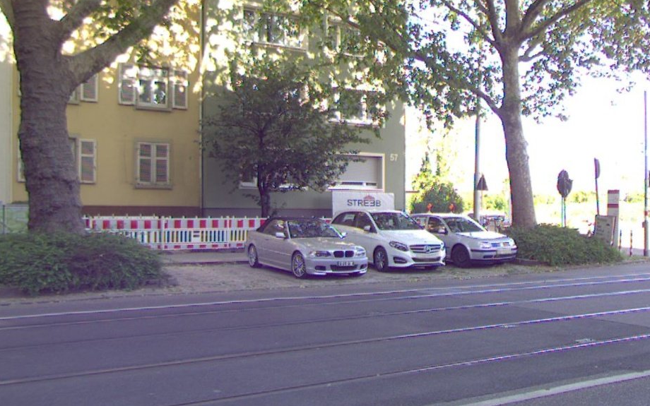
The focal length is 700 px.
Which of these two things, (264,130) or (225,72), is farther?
(225,72)

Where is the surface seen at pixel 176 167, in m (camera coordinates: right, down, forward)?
(-5.87, -1.37, 28.15)

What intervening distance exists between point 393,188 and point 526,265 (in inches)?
566

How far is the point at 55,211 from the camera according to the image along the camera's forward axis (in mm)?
14629

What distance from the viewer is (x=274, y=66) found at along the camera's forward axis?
90.7 feet

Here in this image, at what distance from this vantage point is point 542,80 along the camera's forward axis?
1010 inches

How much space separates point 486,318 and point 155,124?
2127cm

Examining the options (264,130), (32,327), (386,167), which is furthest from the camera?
(386,167)

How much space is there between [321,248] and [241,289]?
3705 mm

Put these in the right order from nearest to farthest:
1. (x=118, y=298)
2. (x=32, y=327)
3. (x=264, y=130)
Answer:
(x=32, y=327) → (x=118, y=298) → (x=264, y=130)

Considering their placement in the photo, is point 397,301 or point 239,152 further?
point 239,152

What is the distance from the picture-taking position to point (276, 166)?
2576 cm

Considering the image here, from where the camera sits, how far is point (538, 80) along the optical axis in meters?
25.8

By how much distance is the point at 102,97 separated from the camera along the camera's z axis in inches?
1054

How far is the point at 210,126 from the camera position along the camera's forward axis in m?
28.3

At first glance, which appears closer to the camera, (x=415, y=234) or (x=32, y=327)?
(x=32, y=327)

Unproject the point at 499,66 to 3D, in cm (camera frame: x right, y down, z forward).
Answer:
(588, -440, 2301)

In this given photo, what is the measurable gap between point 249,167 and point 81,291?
41.3 feet

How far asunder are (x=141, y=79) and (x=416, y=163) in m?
44.3

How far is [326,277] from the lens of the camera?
15.8 metres

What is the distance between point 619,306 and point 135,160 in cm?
2111

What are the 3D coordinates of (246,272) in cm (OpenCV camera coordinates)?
(-177, 155, 1613)

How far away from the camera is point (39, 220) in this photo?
14.6 meters
